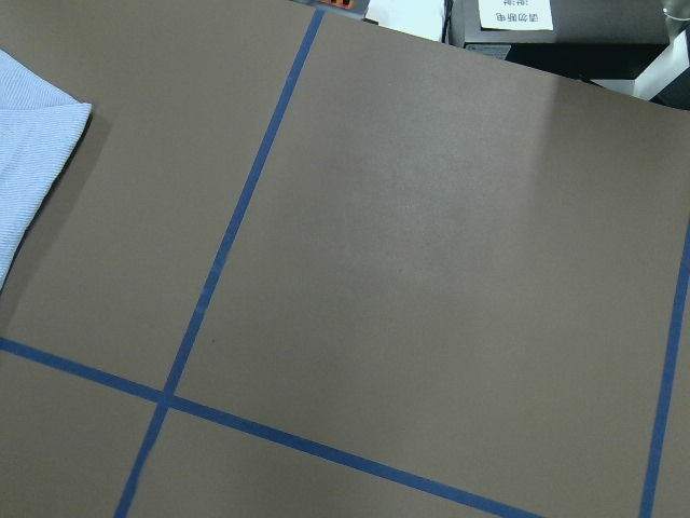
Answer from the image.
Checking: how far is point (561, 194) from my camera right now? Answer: Roughly 0.463 metres.
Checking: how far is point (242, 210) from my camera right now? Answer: Roughly 0.456 metres.
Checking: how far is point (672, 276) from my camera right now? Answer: Roughly 0.446 metres.
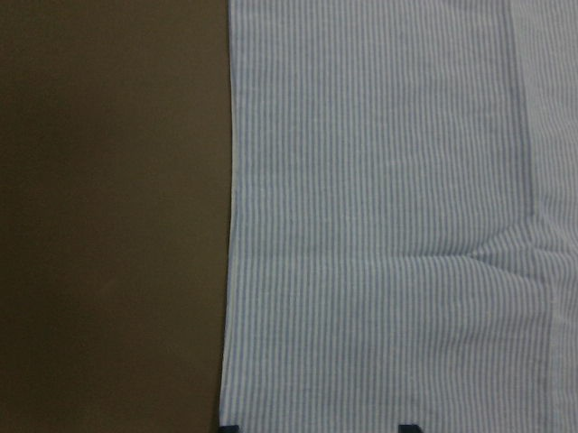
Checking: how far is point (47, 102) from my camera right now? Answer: Roughly 0.166 metres.
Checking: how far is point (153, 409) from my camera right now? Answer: Roughly 0.156 metres.
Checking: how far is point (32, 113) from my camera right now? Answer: Roughly 0.164 metres.
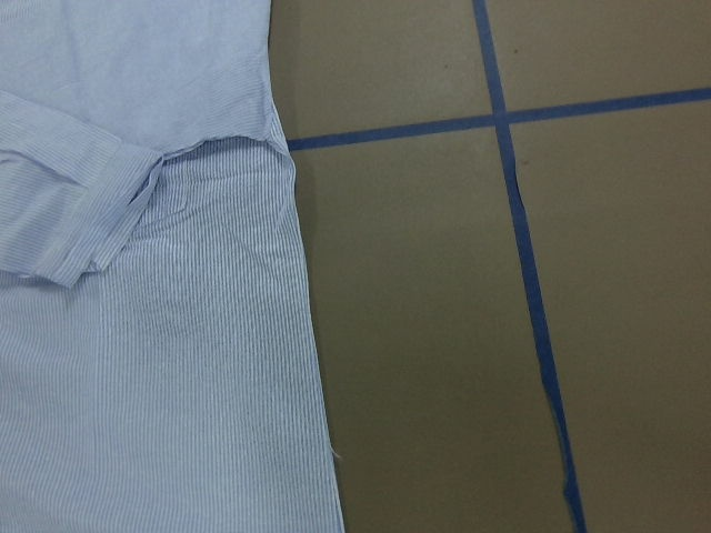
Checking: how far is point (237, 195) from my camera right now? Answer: Roughly 0.374 metres.
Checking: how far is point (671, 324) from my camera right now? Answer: Roughly 0.326 metres.
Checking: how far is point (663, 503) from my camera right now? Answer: Roughly 0.298 metres.
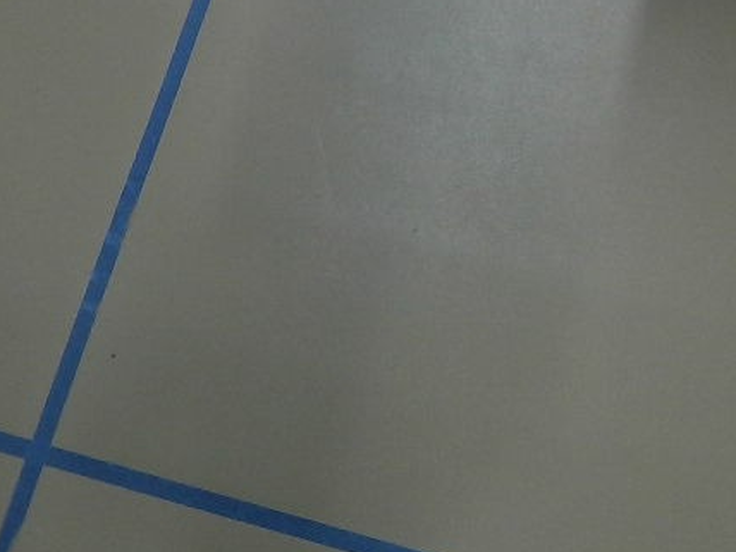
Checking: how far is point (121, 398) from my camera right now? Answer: Roughly 0.413 metres.
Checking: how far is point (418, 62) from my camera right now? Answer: Roughly 0.452 metres.
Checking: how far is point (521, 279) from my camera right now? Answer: Roughly 0.430 metres.
